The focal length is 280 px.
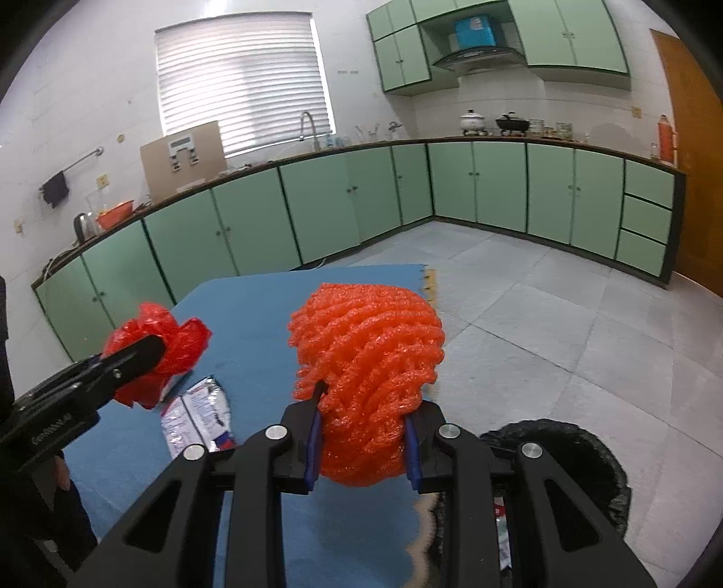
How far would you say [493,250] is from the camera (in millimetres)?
1723

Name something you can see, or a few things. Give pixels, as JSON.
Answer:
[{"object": "bumpy orange foam net", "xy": [368, 362]}]

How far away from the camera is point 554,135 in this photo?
1.314 metres

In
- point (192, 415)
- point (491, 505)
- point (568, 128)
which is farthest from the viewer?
point (568, 128)

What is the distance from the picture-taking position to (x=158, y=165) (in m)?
1.195

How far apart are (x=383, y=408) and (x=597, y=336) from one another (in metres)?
1.276

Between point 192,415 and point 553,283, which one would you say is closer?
point 192,415

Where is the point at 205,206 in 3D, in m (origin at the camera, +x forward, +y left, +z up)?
(1.317, 0.882, 0.581)

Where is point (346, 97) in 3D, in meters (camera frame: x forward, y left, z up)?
(2.035, 0.139, 1.962)

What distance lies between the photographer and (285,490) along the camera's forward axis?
0.214ft

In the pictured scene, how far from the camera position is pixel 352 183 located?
6.004 ft

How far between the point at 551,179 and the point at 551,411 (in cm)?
155.5

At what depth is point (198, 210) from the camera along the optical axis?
1303mm

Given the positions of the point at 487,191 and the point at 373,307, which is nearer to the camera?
the point at 373,307

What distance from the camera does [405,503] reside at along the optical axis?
163 millimetres

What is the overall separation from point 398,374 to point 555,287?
5.035 ft

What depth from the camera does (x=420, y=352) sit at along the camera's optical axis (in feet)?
0.330

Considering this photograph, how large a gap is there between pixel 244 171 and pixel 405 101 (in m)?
2.119
